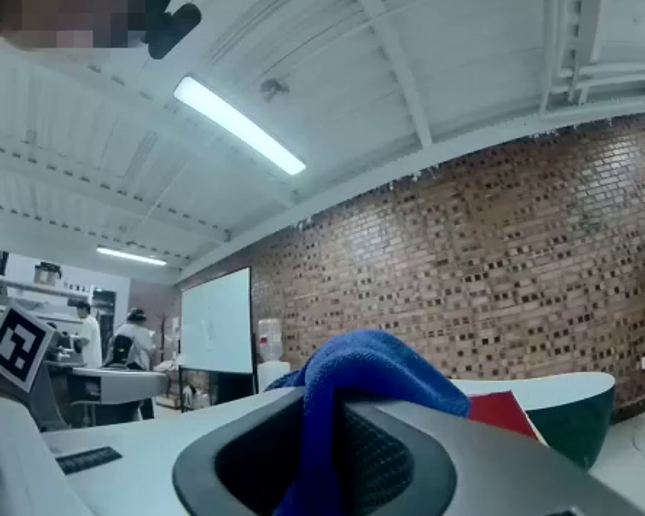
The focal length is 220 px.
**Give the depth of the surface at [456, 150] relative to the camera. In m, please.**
2.118 meters

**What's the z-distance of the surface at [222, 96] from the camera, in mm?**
1403 millimeters

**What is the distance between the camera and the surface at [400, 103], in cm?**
206.3 centimeters

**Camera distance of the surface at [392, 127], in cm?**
234.0 centimeters

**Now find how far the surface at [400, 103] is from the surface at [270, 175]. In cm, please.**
182.4 centimeters

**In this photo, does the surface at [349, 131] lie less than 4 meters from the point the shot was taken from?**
yes

